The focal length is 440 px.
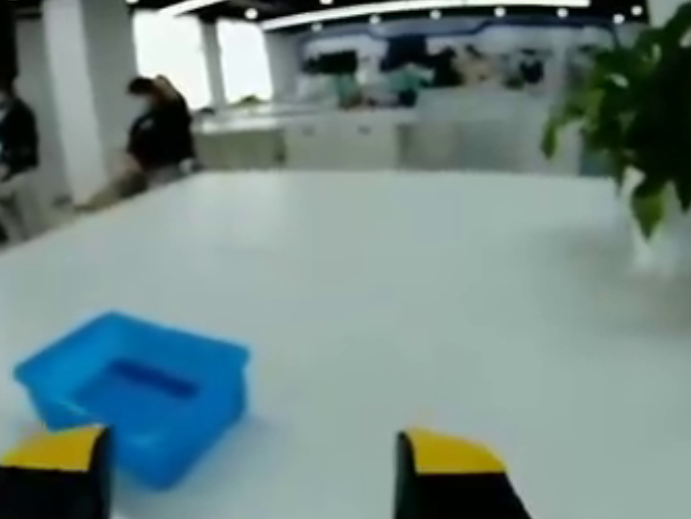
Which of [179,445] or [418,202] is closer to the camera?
[179,445]

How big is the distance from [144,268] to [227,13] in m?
5.56

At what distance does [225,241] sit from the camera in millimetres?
706

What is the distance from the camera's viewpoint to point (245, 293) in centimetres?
52.7

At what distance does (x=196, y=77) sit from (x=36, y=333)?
5418 millimetres

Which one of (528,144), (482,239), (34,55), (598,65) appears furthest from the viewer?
(34,55)

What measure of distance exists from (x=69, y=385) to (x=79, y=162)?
409.2 cm

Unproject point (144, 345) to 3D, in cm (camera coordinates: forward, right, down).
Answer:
(36.4, -17.9, 8.2)

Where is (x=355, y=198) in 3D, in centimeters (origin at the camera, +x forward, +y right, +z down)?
(91.9, 2.3, -12.7)

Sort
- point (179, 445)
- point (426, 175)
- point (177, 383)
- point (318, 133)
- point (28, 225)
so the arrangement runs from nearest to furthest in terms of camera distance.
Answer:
point (179, 445), point (177, 383), point (426, 175), point (28, 225), point (318, 133)

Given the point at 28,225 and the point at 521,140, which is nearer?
the point at 521,140

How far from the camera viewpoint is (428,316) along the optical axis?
0.46 meters

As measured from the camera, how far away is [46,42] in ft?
10.16

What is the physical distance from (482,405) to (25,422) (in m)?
0.38

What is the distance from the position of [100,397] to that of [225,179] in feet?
3.09

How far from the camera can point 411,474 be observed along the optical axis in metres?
0.09

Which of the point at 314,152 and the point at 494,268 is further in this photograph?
the point at 314,152

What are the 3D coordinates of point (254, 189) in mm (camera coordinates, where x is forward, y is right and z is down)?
(1053, -223, -171)

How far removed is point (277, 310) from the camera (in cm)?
48.8

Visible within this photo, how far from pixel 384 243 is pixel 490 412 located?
0.37 m

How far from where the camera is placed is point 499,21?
14.195 feet

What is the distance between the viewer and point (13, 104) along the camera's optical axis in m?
1.85

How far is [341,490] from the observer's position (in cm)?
25.7
